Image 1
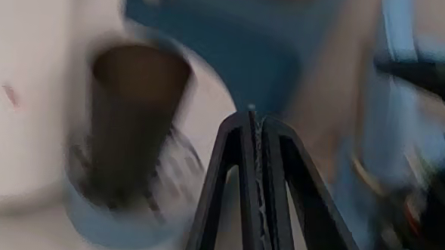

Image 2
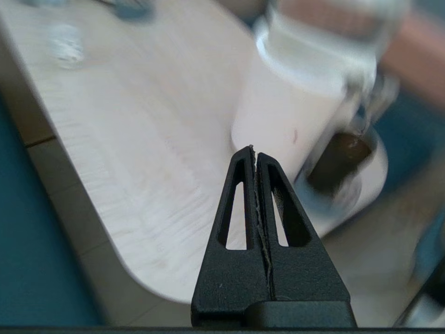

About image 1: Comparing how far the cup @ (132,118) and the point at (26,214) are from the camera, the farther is the point at (26,214).
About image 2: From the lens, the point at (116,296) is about 108 cm away.
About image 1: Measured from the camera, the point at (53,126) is 38 cm away.
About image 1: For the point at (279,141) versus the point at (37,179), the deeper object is the point at (37,179).
